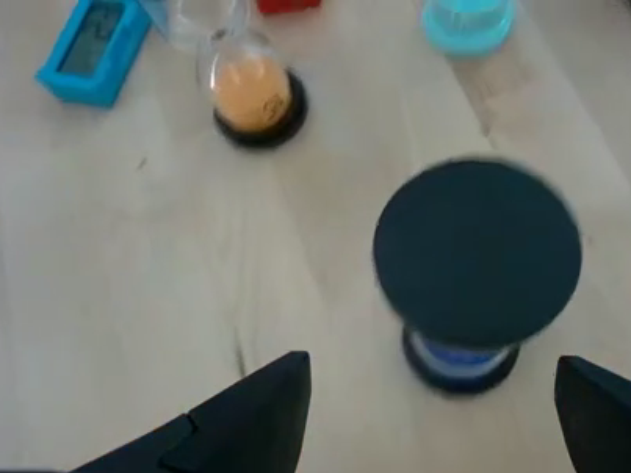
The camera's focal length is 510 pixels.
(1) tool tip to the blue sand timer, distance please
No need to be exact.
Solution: Approx. 19 cm.
